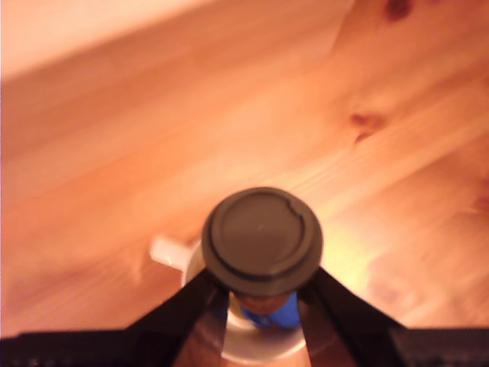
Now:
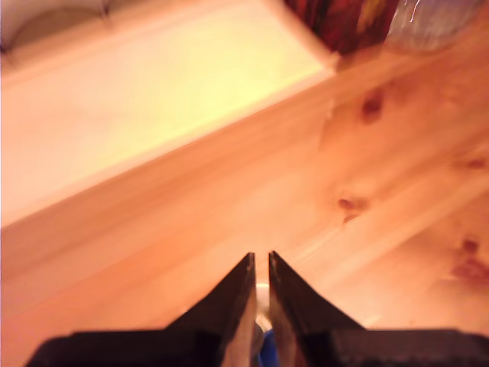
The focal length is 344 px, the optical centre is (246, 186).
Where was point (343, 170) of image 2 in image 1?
[359, 78]
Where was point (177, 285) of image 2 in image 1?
[153, 206]
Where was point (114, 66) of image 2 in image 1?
out of view
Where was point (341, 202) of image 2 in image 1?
[353, 117]
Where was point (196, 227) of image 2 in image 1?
[177, 139]
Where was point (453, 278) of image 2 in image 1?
[475, 211]
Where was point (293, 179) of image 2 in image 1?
[298, 86]
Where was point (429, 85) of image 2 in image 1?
out of view
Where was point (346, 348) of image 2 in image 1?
on the gripper
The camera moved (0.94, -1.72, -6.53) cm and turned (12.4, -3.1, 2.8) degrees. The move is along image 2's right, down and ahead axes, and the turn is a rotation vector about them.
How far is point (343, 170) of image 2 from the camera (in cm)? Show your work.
Same point in image 1: (359, 78)
Lens distortion: small
Corrected for the turn = (359, 78) rotated by (-12.4, 3.1, -2.8) degrees = (371, 149)
Disparity in x = 371 - 343 = 28 px
Pixels from centre = 371 - 246 = 125 px
Depth = (focal length * move right - pixels from centre * move ahead) / disparity = (344 * 0.94 - 125 * (-6.53)) / 28 = (323.36 - (-816.25)) / 28 = 1139.61 / 28 = 40.7 cm
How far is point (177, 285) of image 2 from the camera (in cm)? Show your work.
Same point in image 1: (153, 206)
Lens distortion: small
Corrected for the turn = (153, 206) rotated by (-12.4, 3.1, -2.8) degrees = (173, 286)
Disparity in x = 173 - 177 = -4 px, too small to triangulate
Depth by eye: about 34.6 cm
